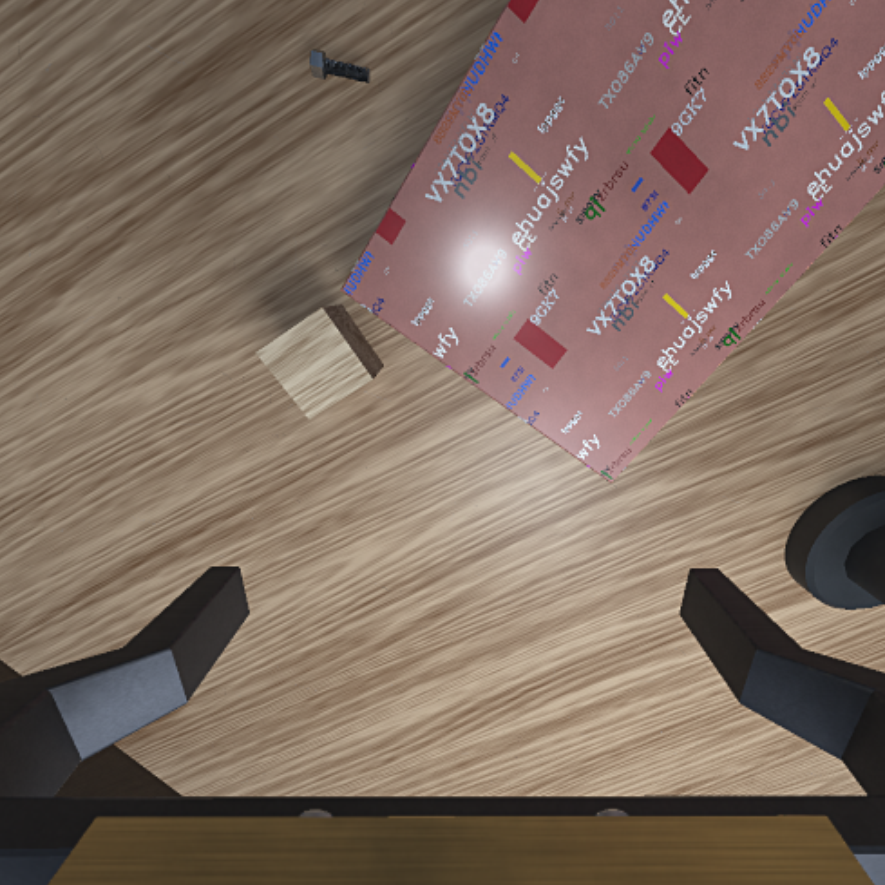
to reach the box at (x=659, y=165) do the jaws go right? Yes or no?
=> yes
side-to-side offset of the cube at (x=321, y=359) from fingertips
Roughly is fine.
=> left 62 mm
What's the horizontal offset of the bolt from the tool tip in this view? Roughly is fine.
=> left 52 mm
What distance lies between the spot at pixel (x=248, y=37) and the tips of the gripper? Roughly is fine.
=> 226 mm
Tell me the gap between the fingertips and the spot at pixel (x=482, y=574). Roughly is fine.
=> 169 mm
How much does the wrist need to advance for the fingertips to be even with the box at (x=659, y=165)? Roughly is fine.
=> 110 mm
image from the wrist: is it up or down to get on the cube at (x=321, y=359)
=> up
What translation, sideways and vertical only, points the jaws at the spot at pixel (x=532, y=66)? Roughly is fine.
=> right 25 mm and up 149 mm
